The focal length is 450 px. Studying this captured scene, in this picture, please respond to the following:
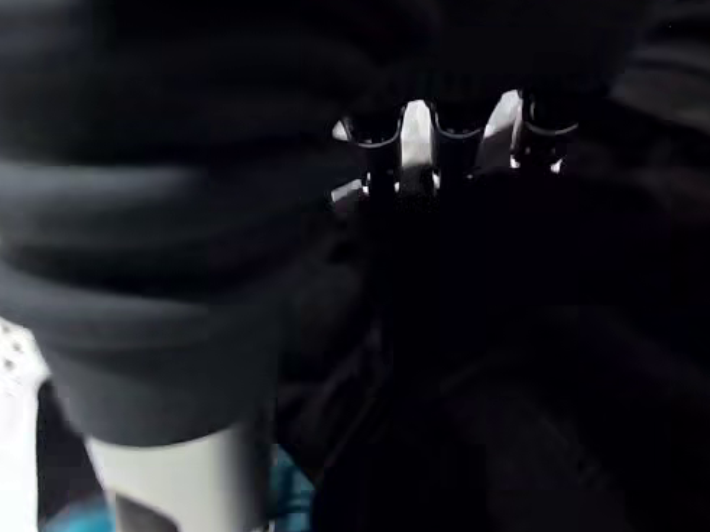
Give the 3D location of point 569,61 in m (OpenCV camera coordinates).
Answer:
(0.034, -0.033, 0.075)

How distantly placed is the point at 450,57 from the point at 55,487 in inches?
4.73

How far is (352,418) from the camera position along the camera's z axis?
0.133 meters

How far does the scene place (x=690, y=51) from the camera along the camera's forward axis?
0.579ft

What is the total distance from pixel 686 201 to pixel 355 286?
0.376 ft

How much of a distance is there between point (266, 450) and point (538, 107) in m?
0.103

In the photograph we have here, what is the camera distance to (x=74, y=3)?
0.038 metres

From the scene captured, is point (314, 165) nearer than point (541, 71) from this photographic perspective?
Yes

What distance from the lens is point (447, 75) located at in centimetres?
7.3

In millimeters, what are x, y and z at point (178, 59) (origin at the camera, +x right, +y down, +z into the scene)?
(-15, -18, 43)

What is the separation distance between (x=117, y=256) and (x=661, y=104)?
192mm

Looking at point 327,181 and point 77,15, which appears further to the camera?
point 327,181

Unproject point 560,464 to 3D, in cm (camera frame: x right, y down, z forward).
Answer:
(5.9, 5.7, 12.4)

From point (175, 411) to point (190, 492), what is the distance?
13 mm

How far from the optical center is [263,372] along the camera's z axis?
0.060 metres

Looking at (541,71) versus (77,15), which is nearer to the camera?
(77,15)

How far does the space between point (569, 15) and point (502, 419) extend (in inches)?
4.12

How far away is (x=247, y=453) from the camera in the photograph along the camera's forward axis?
0.204 feet

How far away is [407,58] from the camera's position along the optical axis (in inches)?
2.50

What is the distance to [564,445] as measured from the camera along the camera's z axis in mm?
126

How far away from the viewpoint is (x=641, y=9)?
0.065 meters
